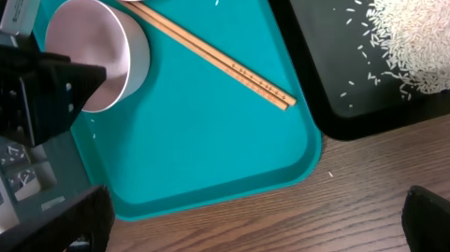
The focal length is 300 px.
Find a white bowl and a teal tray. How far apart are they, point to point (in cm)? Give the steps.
White bowl: pixel (95, 35), depth ≈ 34.2 cm
Teal tray: pixel (195, 146), depth ≈ 34.1 cm
Difference in the image plane ≈ 16.9 cm
Depth difference = 34.2 - 34.1 = 0.1 cm
Total distance = sqrt(difference in the image plane^2 + depth difference^2) = sqrt(16.9^2 + 0.1^2) = 16.9 cm
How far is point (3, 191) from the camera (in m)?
0.312
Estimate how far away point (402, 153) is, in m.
0.269
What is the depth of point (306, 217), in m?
0.310
